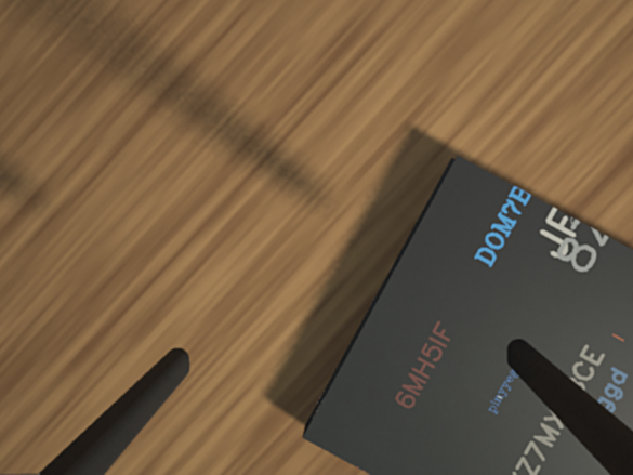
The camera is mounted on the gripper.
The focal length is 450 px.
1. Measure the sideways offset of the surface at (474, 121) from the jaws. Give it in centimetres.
That's 5.4 cm right.
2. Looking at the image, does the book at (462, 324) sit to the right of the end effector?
Yes
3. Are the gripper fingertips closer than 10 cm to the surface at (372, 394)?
Yes
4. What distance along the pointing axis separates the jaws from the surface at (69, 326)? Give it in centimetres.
4.8 cm more.
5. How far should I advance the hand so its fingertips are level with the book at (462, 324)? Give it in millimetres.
34 mm in the pointing direction.
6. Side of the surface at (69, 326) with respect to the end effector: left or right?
Going by the photo, left.
